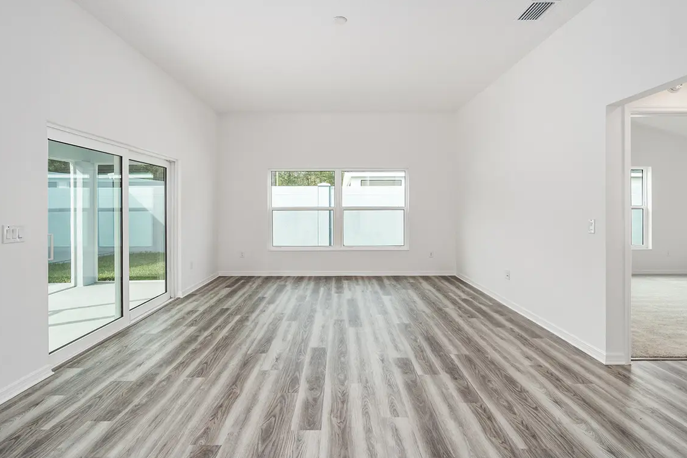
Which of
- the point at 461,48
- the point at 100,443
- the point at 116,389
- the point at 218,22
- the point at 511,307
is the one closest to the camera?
the point at 100,443

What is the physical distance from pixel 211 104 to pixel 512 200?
4700 millimetres

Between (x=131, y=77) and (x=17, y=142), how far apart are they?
1.69 meters

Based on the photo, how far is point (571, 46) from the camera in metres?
3.47

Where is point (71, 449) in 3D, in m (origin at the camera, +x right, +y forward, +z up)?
(-1.33, 2.00, -1.07)

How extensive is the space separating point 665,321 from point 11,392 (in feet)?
19.2

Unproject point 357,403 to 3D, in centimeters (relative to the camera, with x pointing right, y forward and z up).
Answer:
(9, 248, -105)

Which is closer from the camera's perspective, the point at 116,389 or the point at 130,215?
the point at 116,389

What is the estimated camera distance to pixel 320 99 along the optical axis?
19.9ft

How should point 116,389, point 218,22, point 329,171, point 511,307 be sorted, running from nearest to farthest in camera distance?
point 116,389, point 218,22, point 511,307, point 329,171

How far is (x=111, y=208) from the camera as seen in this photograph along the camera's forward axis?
3857mm

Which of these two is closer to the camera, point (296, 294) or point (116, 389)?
point (116, 389)

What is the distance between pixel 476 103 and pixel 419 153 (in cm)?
141

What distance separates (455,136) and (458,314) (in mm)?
3605

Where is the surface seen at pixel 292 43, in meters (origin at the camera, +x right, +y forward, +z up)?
(-0.51, 3.94, 1.86)

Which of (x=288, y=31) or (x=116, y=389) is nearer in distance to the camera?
(x=116, y=389)

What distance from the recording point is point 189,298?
5.37m

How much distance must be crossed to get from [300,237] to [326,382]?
4.58m

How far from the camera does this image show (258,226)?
23.2ft

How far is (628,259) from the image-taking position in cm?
316

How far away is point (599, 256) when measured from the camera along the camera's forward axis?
10.5ft

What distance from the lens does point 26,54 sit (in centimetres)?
264

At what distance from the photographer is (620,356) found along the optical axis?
3.14 metres
